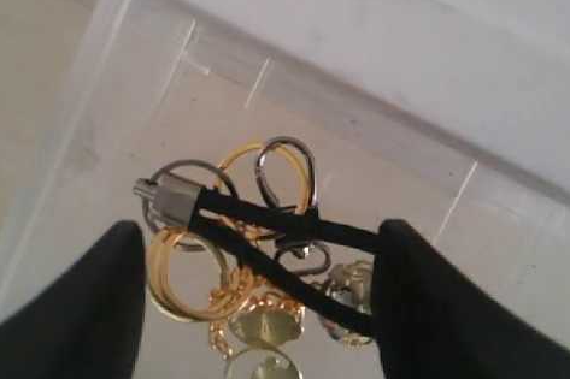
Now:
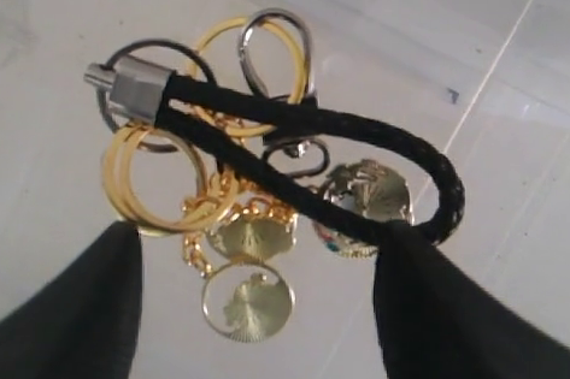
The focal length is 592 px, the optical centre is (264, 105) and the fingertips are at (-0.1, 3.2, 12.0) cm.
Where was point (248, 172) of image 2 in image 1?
[263, 270]
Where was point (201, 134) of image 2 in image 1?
[225, 237]
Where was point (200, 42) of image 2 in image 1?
[225, 161]
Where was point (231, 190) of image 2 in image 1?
[249, 285]
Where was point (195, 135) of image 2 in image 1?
[220, 238]
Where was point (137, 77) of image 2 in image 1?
[175, 190]
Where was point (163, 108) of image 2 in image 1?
[194, 216]
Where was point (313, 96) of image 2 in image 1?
[316, 208]
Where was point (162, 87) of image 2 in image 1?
[194, 199]
